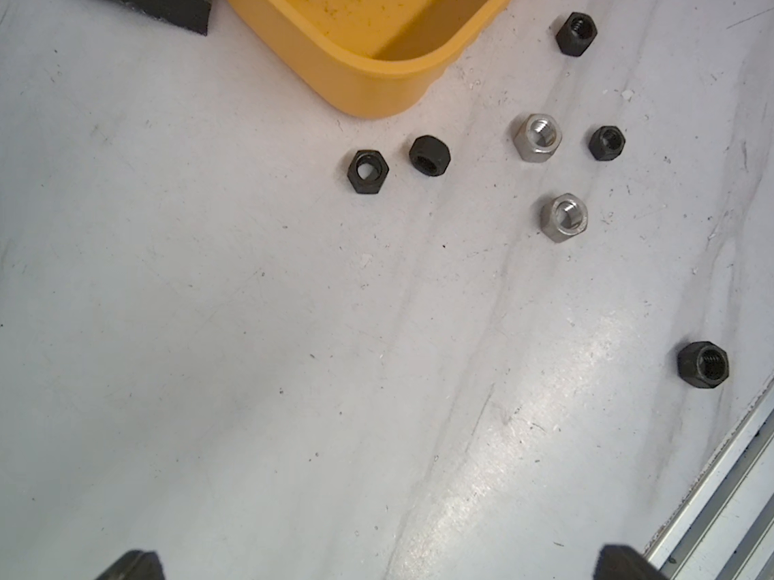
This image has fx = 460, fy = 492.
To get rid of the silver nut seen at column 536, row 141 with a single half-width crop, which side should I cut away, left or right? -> right
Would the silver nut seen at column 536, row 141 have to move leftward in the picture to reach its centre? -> yes
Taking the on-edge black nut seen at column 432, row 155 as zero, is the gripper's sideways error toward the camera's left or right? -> left
